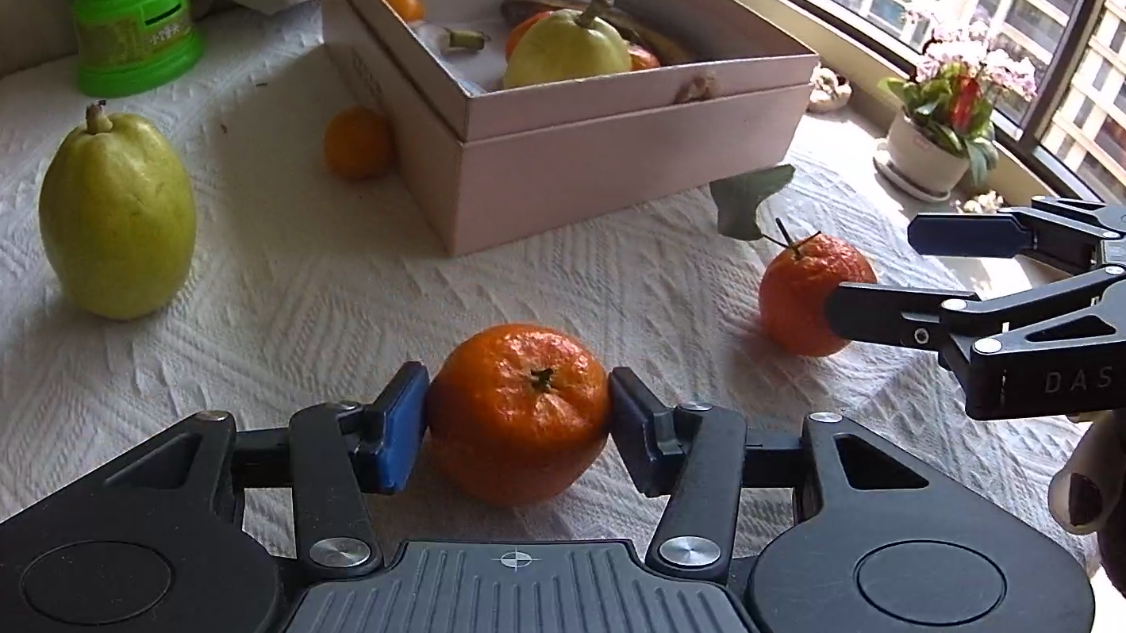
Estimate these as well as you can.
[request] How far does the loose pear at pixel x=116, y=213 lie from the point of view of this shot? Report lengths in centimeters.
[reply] About 14.6 cm.
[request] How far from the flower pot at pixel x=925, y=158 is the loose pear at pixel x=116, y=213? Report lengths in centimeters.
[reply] About 166.6 cm.
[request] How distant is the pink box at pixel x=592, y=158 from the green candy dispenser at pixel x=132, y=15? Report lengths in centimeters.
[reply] About 25.7 cm.
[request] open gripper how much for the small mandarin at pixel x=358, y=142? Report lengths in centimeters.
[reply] About 3.1 cm.
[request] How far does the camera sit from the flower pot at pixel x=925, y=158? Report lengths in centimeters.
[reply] About 128.3 cm.
